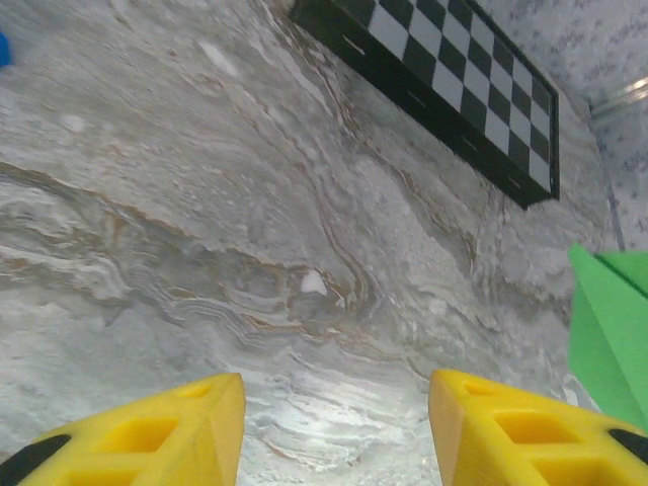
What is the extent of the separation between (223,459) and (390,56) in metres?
0.352

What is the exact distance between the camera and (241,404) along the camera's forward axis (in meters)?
0.093

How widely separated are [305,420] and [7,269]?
190mm

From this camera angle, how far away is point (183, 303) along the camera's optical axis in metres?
0.236

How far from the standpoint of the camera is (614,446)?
0.059 metres

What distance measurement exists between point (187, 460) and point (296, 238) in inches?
9.24

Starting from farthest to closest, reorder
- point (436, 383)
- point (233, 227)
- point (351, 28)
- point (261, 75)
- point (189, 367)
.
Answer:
1. point (351, 28)
2. point (261, 75)
3. point (233, 227)
4. point (189, 367)
5. point (436, 383)

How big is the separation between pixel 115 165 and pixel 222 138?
0.240 feet

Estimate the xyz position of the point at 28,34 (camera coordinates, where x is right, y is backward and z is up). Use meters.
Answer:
(-0.170, -0.223, 0.118)

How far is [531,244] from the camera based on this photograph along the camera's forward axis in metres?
0.483

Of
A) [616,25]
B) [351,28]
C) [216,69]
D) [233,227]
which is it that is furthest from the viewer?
[616,25]

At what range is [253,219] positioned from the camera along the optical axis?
27.6 cm

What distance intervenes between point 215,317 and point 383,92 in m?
0.269

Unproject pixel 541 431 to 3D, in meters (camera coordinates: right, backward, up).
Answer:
(0.038, -0.071, -0.034)

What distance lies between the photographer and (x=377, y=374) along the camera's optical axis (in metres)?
0.305

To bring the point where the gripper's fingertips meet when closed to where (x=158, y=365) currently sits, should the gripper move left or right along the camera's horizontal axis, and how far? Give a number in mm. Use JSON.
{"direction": "left", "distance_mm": 97}

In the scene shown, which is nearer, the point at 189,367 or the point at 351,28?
the point at 189,367

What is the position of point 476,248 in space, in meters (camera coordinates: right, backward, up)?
(0.155, -0.416, -0.005)

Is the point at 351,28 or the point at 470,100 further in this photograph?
the point at 470,100

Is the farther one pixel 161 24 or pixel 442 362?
pixel 442 362

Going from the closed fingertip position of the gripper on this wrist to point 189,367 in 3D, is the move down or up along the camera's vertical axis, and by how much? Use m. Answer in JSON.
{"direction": "down", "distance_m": 0.037}

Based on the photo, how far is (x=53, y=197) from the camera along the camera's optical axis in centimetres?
21.1

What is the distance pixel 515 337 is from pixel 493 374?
0.193 ft

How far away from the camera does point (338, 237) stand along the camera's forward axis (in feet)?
1.036

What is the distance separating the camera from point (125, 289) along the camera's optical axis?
8.68 inches

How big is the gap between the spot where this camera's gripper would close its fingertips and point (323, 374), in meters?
0.194

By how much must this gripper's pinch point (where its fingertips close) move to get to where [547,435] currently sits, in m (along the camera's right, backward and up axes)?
(0.037, 0.023, 0.001)
